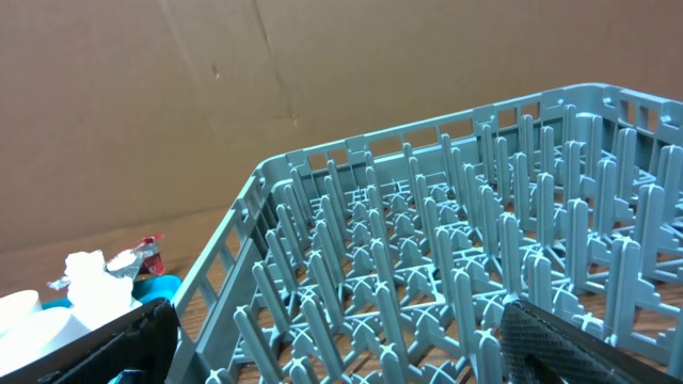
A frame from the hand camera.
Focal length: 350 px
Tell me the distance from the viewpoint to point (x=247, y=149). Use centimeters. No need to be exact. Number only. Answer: 63
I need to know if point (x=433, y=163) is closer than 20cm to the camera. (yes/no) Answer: no
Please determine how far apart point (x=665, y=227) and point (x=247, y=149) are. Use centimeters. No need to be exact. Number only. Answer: 57
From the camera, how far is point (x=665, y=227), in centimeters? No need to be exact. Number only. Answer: 31
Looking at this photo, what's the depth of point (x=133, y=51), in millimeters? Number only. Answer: 566
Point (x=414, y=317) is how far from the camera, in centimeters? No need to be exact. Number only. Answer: 29
